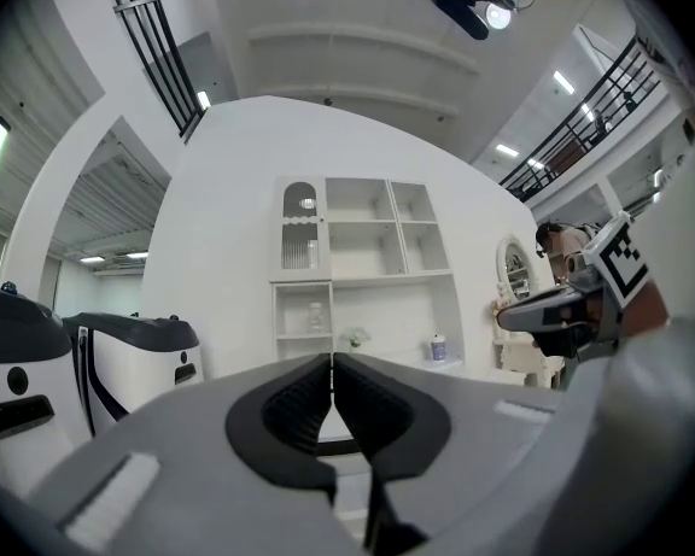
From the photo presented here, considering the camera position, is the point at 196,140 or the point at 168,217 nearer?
the point at 168,217

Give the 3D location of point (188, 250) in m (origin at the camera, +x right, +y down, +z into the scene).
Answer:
(-1.133, -0.185, 1.026)

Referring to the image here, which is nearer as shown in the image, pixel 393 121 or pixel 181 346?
pixel 181 346

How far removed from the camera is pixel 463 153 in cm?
416.3

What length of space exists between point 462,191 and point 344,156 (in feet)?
3.908

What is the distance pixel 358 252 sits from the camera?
119.2 centimetres

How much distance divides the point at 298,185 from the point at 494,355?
185.0cm

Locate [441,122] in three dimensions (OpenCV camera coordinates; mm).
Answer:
(2479, -3923, 3484)

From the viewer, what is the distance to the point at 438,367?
0.908 metres

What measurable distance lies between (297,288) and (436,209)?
996mm

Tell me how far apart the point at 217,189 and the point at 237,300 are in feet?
3.070

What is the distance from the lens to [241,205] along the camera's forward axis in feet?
3.794

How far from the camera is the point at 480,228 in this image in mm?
1447

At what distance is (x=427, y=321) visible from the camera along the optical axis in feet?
3.803

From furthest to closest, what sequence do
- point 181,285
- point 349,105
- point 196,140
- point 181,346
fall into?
point 349,105 → point 196,140 → point 181,285 → point 181,346

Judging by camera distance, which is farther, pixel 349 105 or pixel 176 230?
pixel 349 105

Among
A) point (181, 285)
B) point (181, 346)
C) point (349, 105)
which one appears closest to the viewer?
point (181, 346)

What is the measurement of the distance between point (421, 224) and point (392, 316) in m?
0.598

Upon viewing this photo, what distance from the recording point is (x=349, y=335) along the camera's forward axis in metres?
0.842

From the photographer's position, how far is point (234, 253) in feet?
3.525

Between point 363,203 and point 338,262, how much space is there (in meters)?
0.511

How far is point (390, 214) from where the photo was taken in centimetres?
107.0

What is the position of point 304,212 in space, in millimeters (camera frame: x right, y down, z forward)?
(-229, -351, 922)
